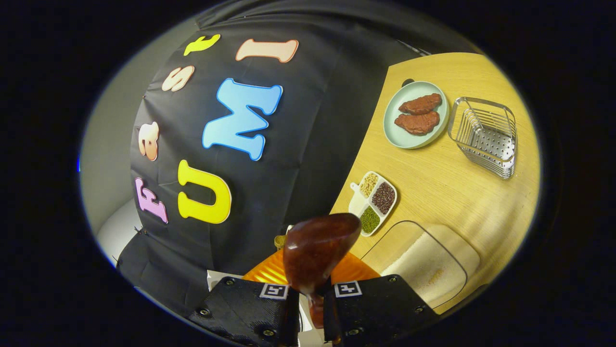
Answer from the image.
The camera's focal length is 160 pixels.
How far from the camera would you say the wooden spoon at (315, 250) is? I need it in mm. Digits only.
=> 58
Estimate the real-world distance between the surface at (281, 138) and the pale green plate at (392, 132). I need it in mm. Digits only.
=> 395
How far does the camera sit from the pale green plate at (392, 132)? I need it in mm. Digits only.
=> 343
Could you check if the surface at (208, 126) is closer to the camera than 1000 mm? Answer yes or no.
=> Yes
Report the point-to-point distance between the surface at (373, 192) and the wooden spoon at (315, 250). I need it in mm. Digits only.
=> 356
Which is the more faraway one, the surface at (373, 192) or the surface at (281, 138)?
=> surface at (281, 138)
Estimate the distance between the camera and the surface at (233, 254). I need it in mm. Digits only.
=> 678
